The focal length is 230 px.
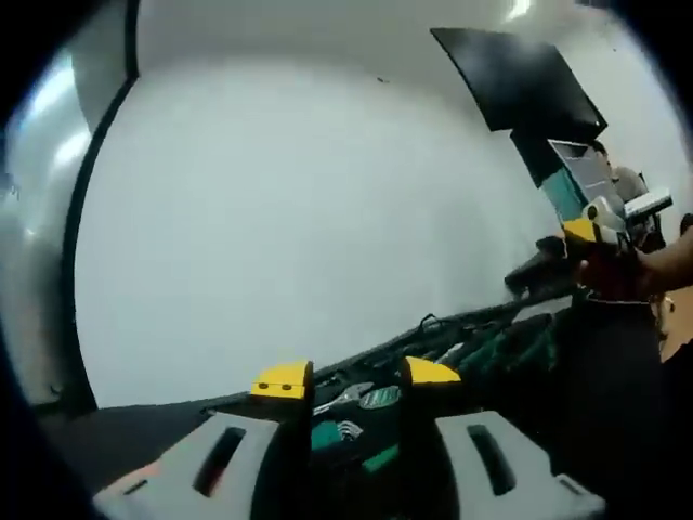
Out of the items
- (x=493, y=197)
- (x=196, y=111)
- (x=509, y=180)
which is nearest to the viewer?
(x=196, y=111)

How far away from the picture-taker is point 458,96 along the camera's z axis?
167.6 cm

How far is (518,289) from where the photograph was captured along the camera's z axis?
107.6cm

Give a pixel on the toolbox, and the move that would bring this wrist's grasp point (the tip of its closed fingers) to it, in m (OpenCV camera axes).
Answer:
(476, 341), offset (0.194, 0.074, 0.169)

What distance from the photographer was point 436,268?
89.1cm

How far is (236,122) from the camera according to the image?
2.314 feet

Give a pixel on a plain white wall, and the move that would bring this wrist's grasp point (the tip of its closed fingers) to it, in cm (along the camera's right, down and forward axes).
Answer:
[303,217], offset (-14.7, -18.6, 58.7)

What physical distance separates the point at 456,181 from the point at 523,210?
3.145 ft

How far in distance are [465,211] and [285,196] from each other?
90.6cm

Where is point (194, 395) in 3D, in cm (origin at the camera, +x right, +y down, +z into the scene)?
(-41.0, 35.7, 41.6)

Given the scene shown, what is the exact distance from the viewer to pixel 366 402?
0.723ft

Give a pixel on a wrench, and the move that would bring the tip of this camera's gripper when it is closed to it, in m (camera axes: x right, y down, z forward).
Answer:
(344, 399), offset (-0.005, 0.123, 0.124)

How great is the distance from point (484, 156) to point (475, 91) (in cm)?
137.0

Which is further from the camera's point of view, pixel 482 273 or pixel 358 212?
pixel 482 273

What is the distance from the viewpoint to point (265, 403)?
2.72 inches

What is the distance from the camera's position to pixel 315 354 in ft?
1.967

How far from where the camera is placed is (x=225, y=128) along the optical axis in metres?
0.679

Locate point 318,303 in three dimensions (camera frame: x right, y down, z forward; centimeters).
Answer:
(-9.2, 12.7, 65.1)

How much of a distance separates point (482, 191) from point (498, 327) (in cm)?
125.3

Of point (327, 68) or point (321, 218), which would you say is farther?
point (327, 68)
